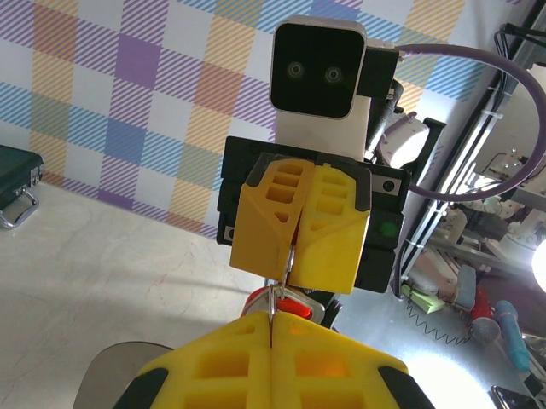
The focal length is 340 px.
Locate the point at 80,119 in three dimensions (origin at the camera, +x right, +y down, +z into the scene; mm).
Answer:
(-421, -193, 746)

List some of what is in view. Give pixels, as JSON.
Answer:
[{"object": "tiny red key", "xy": [289, 302]}]

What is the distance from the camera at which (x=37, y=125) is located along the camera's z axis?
0.760 meters

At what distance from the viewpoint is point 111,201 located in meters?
0.812

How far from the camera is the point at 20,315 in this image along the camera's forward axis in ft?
1.383

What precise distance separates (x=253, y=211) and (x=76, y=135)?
2.591 feet

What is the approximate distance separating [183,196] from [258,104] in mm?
276

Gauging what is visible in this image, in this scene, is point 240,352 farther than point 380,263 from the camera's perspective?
No

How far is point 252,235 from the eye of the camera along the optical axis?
11.9 centimetres

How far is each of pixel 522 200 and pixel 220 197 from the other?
2.465 feet

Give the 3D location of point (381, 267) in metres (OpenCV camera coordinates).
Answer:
(0.060, 0.032, 0.175)

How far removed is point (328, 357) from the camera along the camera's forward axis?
0.236 ft

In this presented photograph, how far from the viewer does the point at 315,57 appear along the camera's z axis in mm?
157

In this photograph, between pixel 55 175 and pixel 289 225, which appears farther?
pixel 55 175

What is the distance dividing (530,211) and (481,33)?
2.690 ft

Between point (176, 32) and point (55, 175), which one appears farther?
point (55, 175)

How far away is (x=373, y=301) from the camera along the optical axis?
0.711m

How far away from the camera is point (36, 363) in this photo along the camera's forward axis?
1.234 feet
